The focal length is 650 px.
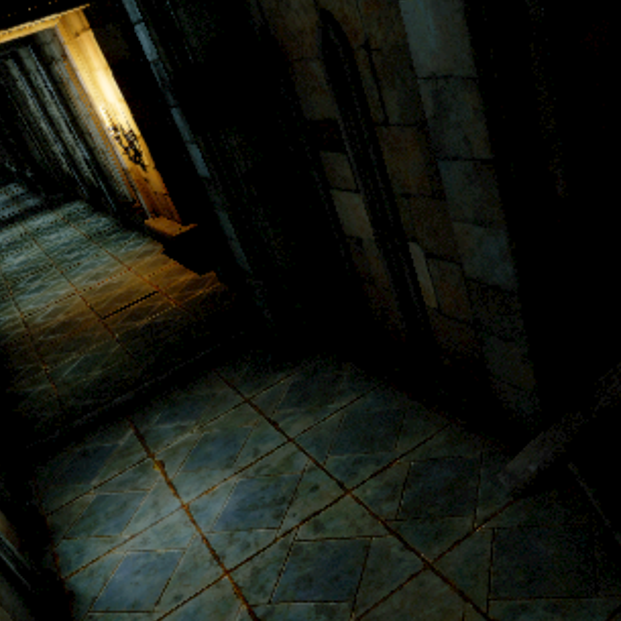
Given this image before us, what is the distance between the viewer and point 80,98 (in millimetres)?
12072

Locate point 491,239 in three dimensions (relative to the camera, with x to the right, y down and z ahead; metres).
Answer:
(0.98, -0.36, 3.43)

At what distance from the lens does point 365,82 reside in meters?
4.22

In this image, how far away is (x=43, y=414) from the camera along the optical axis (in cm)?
740

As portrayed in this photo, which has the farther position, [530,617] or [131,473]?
[131,473]

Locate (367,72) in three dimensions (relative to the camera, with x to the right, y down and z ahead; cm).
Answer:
(38, -140, 415)

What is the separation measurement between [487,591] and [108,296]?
27.8ft

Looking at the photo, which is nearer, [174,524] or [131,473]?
[174,524]

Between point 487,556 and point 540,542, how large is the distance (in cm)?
30

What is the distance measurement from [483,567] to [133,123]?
26.9 feet

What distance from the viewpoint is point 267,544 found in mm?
4139

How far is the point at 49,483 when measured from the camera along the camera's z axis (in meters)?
5.86

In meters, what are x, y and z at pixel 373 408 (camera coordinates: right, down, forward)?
(0.53, 0.80, 5.13)

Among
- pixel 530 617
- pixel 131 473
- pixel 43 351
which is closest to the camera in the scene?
pixel 530 617

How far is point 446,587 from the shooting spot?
3.31m

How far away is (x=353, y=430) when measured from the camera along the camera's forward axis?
4949 mm

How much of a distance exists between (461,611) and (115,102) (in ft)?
29.3

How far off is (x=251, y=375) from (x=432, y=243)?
2.66 metres

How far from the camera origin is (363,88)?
4269mm

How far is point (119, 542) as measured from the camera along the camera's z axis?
4.73 m

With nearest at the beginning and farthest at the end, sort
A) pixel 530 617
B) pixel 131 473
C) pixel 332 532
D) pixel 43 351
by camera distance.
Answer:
pixel 530 617 → pixel 332 532 → pixel 131 473 → pixel 43 351

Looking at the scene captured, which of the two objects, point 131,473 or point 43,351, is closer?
point 131,473

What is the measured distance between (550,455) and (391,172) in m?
2.10
